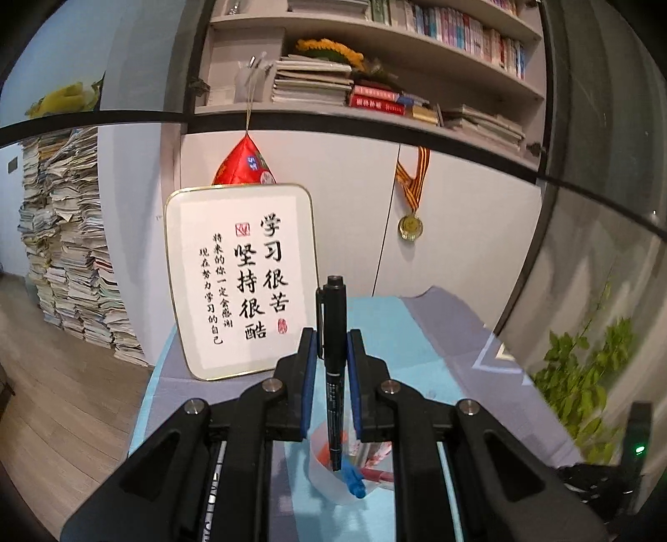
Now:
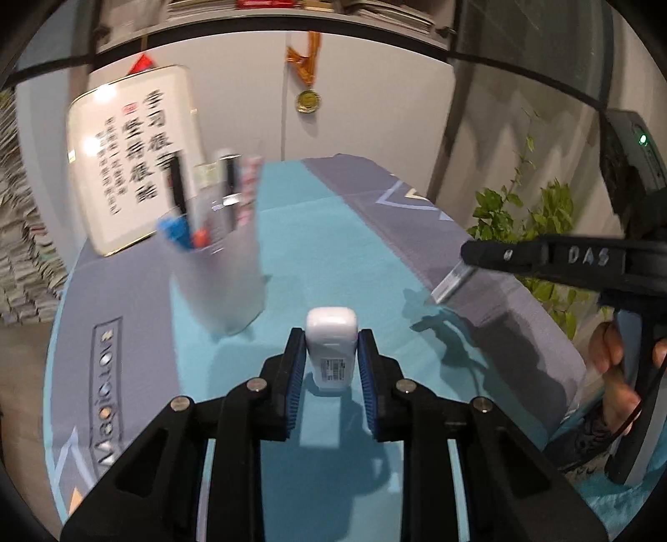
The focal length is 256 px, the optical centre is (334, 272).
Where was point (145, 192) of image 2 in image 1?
[255, 331]
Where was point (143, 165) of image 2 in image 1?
[254, 301]
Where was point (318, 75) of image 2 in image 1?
[421, 198]
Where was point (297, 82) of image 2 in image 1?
[402, 203]
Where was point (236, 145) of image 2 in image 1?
[333, 260]
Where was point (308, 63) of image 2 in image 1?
[415, 185]
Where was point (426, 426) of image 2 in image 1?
on the gripper
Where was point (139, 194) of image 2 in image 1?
[247, 331]
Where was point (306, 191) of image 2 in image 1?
[411, 349]
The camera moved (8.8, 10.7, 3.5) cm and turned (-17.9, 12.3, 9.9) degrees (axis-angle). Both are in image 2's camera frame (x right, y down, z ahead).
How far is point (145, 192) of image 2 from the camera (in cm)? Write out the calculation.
In image 1: (255, 331)
Lens distortion: too large to triangulate
Depth ≈ 25.6 cm
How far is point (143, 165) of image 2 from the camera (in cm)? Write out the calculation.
In image 1: (254, 301)
Lens distortion: too large to triangulate
Depth ≈ 24.3 cm
